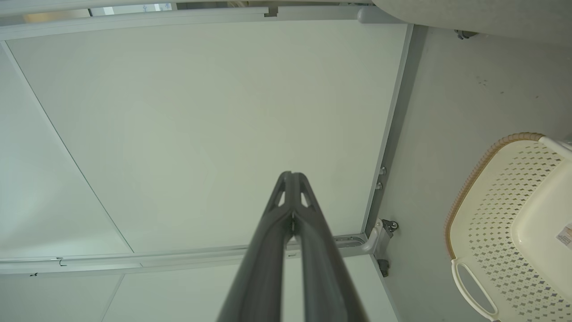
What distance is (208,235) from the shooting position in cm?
105.6

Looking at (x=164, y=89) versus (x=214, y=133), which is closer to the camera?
(x=164, y=89)

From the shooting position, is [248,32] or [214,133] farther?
[214,133]

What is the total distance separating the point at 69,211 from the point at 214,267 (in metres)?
0.675

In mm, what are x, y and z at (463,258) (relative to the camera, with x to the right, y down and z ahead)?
(360, 198, 429)

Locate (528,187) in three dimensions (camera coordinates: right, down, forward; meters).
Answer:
(0.451, 0.051, 0.385)

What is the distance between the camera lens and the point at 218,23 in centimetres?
61.0

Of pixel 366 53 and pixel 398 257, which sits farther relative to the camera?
pixel 398 257

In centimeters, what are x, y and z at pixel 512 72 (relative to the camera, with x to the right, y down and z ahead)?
(46.9, -18.2, 42.9)

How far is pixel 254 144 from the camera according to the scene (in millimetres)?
819

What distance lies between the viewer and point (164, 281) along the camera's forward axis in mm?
988

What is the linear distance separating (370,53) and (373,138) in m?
0.309

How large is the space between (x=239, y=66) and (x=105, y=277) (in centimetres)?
115.5

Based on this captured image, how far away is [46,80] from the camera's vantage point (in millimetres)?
641

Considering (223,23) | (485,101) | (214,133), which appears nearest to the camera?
(485,101)

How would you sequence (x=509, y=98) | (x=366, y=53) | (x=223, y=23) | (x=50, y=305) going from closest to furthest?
1. (x=509, y=98)
2. (x=223, y=23)
3. (x=366, y=53)
4. (x=50, y=305)

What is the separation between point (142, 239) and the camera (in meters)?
1.039

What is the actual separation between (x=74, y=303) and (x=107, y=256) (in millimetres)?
224

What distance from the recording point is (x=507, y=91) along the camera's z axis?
443 millimetres

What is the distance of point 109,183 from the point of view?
856 millimetres

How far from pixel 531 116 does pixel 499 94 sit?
84mm

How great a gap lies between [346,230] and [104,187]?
1.101 meters

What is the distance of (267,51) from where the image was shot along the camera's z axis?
2.151 feet
